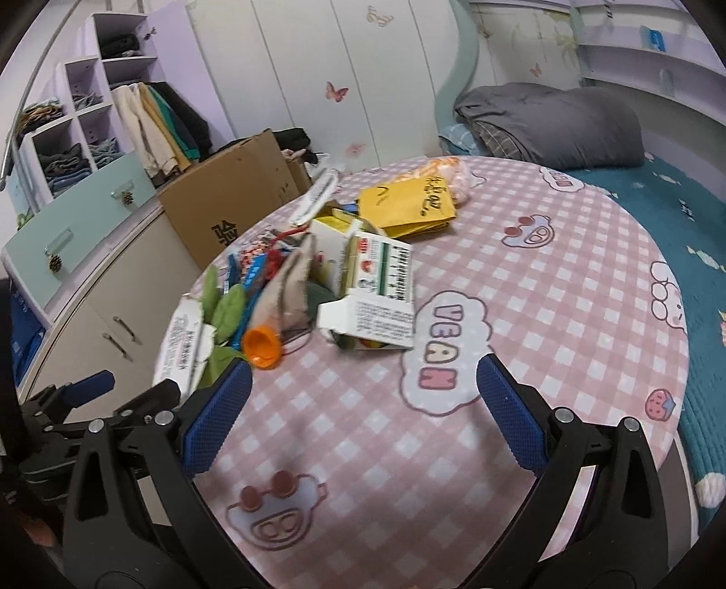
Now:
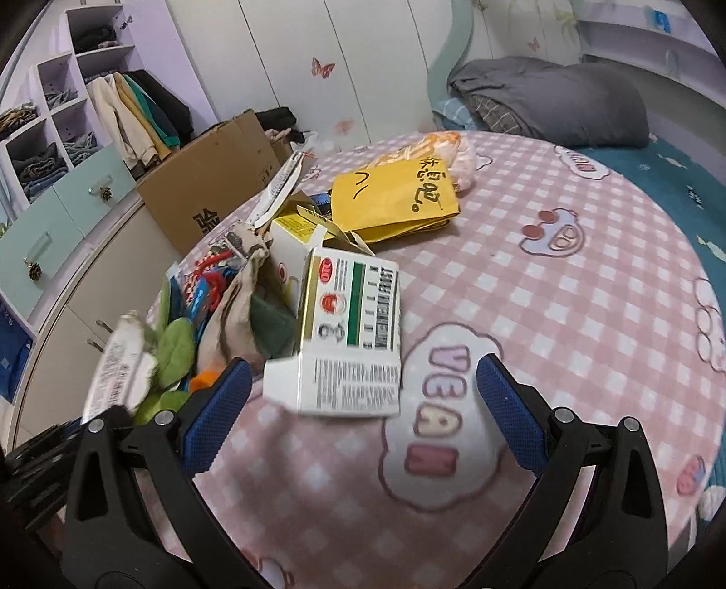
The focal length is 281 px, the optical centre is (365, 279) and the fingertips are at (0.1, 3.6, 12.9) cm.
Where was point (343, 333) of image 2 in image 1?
[375, 286]
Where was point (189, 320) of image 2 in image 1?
[244, 289]
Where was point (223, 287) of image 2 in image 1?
[281, 259]
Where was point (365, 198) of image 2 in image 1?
[385, 206]
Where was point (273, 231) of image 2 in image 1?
[314, 227]
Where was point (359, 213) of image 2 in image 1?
[381, 216]
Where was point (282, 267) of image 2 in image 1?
[320, 254]
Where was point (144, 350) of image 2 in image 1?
[203, 319]
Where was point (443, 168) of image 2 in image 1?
[445, 185]
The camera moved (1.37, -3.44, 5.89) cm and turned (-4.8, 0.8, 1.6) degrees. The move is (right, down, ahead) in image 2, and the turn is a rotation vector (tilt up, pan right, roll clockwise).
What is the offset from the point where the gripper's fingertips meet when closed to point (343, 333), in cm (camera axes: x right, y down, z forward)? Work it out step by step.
Same point in image 1: (375, 286)
Lens distortion: small
With the camera's turn undone = (375, 286) rotated by (4.8, -0.8, -1.6) degrees = (371, 262)
Disparity in y = 262 − 333 = -71 px
Pixels from centre = 262 − 279 = -17 px
Depth = (focal length × move down − pixels from centre × move ahead) ÷ disparity = (281 × (-3.44) − (-17) × 5.89) ÷ (-71) = (-966.64 − (-100.13)) ÷ (-71) = -866.51 ÷ (-71) = 12.2 cm
Right of the camera = (x − centre x) × depth ÷ focal length = (343 − 365) × 12.2 ÷ 281 = -1.0 cm
Down from the camera = (y − centre y) × depth ÷ focal length = (333 − 279) × 12.2 ÷ 281 = 2.3 cm
From the fingertips = (right, down, depth) − fingertips = (-1.0, 2.3, 12.2) − (0.1, 3.6, 12.9) = (-1.1, -1.3, -0.7) cm
Between the fingers? maybe
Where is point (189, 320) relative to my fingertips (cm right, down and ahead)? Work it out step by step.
Same point in image 1: (244, 289)
Lens distortion: too large to triangulate
Estimated depth ≈ 16.1 cm
Right of the camera ≈ -11.8 cm
Down from the camera ≈ 2.8 cm
From the fingertips = (right, down, depth) − fingertips = (-11.8, 2.8, 16.1) − (0.1, 3.6, 12.9) = (-11.9, -0.8, 3.2) cm
Between the fingers? no
